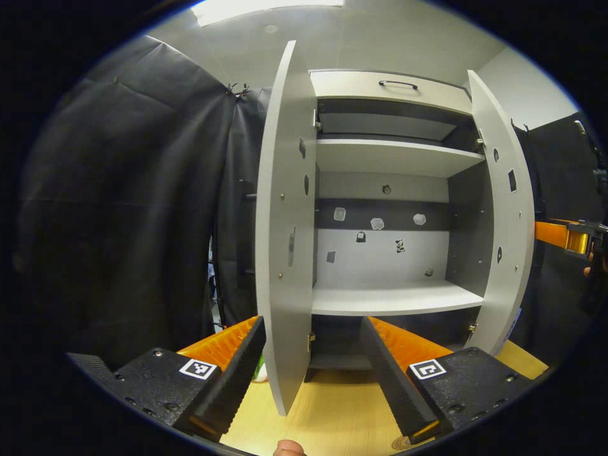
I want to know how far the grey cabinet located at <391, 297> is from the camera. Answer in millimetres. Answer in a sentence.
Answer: The depth of the grey cabinet located at <391, 297> is 486 millimetres.
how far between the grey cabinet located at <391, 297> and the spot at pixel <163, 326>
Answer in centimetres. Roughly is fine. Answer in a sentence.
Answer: Between the grey cabinet located at <391, 297> and the spot at pixel <163, 326>, the distance is 71 centimetres.
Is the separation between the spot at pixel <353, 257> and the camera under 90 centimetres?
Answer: Yes
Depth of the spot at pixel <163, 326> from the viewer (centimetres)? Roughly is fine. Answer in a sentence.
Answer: In this image, the depth of the spot at pixel <163, 326> is roughly 46 centimetres.
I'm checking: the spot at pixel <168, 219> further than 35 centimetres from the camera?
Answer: Yes
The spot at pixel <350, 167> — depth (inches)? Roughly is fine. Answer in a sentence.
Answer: The spot at pixel <350, 167> is at a depth of 24 inches.
